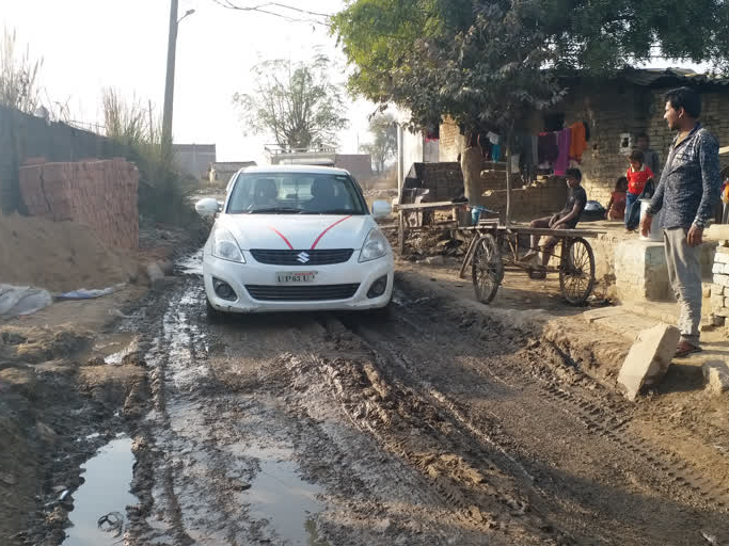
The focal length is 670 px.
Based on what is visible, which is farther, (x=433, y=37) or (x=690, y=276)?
(x=433, y=37)

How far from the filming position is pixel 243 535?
305 cm

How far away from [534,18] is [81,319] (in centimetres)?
1035

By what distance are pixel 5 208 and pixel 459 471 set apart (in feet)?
27.9

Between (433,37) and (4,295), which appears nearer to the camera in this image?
(4,295)

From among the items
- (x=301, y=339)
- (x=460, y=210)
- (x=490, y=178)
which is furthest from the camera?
(x=490, y=178)

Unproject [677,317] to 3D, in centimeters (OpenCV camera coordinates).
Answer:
(287, 41, 613)

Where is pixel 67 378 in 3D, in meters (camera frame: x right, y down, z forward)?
(-2.29, 0.81, 5.24)

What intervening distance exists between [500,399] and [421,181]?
41.8ft

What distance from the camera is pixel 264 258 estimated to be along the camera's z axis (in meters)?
6.72

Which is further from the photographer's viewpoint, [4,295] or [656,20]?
[656,20]

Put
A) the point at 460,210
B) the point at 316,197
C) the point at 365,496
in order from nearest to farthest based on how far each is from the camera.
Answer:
the point at 365,496 < the point at 316,197 < the point at 460,210

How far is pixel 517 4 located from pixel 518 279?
563 cm

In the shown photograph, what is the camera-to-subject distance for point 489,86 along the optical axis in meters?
12.2

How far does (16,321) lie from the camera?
7026 millimetres

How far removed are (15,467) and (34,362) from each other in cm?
209

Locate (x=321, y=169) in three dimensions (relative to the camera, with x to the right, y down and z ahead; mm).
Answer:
(-533, -1302, 8442)

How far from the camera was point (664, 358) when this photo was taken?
4690 mm

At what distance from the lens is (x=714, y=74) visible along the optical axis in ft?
48.7

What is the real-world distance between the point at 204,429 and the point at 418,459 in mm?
1442

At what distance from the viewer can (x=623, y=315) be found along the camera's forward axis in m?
6.49

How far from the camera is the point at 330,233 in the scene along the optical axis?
6.96m

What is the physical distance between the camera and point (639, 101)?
568 inches
